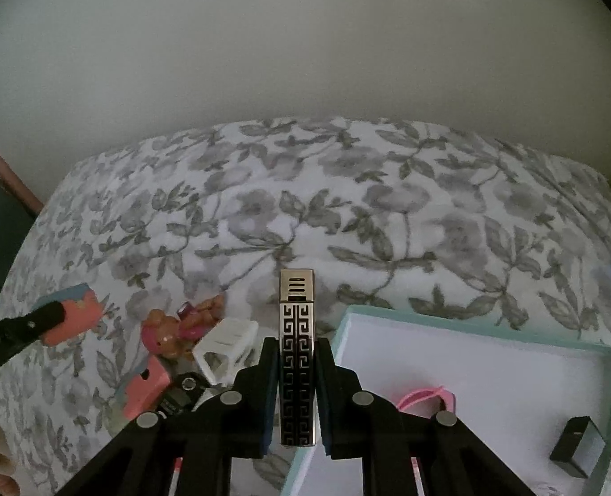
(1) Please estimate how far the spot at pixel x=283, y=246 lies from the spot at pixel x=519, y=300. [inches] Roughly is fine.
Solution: Roughly 9 inches.
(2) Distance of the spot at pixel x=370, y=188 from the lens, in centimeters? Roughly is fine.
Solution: That's 29 centimeters.
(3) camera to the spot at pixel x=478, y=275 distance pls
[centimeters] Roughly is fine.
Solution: That's 21 centimeters.
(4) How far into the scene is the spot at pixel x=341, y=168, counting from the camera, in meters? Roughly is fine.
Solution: Close to 0.31 meters.
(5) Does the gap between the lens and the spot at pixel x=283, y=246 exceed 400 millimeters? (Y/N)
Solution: N
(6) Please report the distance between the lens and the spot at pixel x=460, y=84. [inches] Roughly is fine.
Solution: 12 inches.
